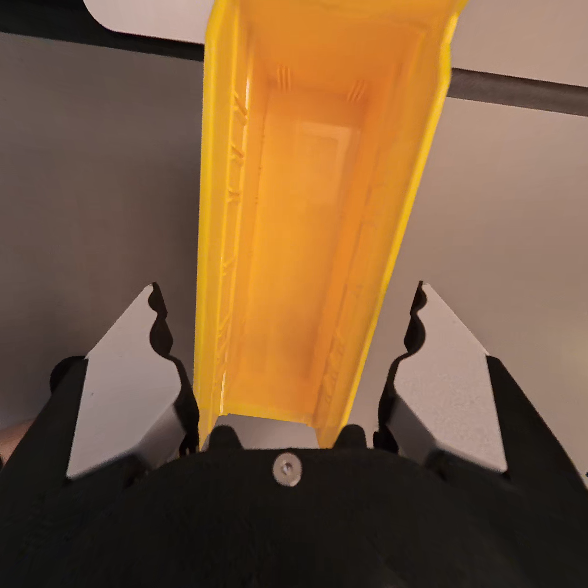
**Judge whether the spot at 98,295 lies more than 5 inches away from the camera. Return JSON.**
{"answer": true}

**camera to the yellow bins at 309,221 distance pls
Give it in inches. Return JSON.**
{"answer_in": 8.7}

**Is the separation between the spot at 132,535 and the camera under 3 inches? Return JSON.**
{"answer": true}

